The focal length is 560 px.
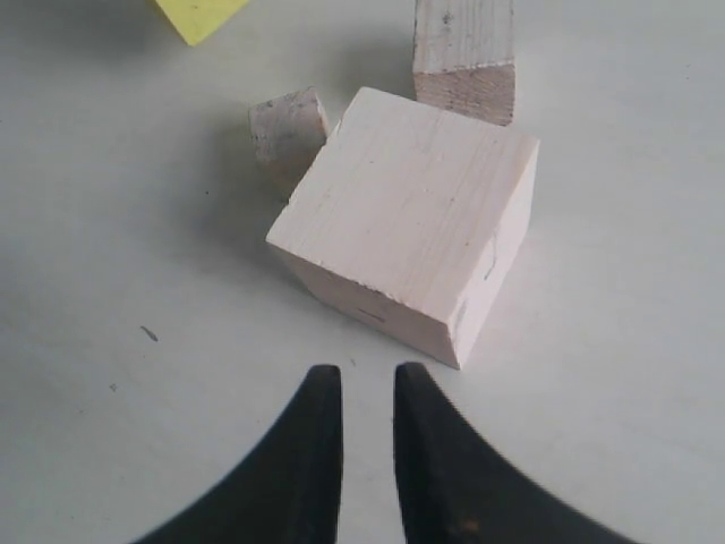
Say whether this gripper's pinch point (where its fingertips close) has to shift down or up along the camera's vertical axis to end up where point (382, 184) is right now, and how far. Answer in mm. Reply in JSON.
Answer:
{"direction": "up", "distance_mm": 60}

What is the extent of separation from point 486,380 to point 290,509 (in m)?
0.20

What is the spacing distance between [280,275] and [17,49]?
0.32 metres

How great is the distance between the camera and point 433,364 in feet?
0.88

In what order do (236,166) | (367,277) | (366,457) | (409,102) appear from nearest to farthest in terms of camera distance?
(367,277)
(409,102)
(366,457)
(236,166)

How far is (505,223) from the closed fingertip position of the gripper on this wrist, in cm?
11.9

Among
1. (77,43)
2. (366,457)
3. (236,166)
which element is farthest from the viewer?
(77,43)

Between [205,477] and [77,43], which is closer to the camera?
[205,477]

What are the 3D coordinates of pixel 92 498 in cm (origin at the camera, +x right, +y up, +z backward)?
(-13.6, -12.5, -28.5)

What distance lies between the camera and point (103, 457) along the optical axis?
0.29 m

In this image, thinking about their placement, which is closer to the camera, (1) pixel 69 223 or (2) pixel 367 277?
(2) pixel 367 277

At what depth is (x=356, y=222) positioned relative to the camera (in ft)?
0.71

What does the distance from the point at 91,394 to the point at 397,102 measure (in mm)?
227

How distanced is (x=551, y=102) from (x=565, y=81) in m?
0.02

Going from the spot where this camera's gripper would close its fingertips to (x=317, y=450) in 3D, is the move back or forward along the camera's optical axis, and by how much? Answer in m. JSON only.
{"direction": "back", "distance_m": 0.037}

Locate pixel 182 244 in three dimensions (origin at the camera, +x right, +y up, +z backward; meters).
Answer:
(-0.106, 0.004, -0.333)

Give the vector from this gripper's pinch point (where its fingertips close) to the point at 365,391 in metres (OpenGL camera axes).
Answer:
(0.001, -0.034, -0.151)

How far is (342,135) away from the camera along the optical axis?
23.4 cm

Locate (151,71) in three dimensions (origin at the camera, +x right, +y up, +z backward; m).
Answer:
(-0.148, 0.126, -0.398)

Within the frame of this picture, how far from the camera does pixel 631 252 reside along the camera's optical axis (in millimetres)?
266

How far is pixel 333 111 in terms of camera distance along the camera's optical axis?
34.4 cm

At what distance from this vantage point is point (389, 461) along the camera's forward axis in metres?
0.26

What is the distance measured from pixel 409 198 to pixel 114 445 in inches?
8.10

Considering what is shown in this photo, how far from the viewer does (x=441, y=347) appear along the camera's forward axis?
23.7cm

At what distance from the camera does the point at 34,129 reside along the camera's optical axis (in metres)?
0.40

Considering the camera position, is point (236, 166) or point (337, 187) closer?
point (337, 187)

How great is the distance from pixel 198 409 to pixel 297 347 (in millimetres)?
60
